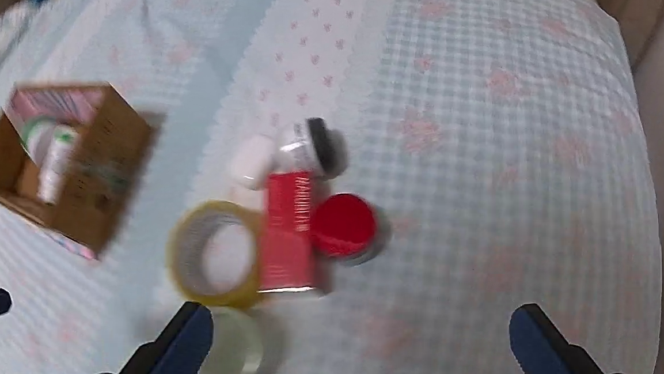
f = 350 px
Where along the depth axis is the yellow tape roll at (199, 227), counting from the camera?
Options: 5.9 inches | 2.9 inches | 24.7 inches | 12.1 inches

12.1 inches

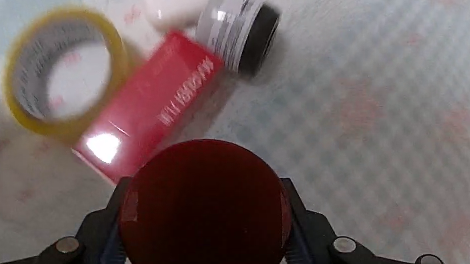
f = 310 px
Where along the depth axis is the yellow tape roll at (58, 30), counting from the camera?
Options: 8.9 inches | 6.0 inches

8.9 inches

